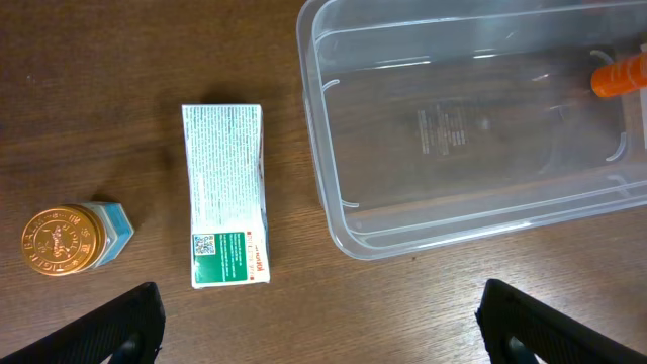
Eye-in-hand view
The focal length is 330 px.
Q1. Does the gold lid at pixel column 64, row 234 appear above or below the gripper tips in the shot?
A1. Above.

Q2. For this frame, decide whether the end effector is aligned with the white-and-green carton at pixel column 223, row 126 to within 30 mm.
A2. No.

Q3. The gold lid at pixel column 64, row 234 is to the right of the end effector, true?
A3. No.

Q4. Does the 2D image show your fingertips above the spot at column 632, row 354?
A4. Yes.

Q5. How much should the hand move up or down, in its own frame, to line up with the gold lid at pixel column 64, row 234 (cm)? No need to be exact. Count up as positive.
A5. -3

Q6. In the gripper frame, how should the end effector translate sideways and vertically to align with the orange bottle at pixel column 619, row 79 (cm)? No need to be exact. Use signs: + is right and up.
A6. +25, +3

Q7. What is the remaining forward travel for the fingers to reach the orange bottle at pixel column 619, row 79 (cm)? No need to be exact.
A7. 21

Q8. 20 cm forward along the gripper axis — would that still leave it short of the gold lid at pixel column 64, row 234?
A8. No.

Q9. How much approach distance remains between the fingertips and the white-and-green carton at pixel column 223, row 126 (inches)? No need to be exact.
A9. 5

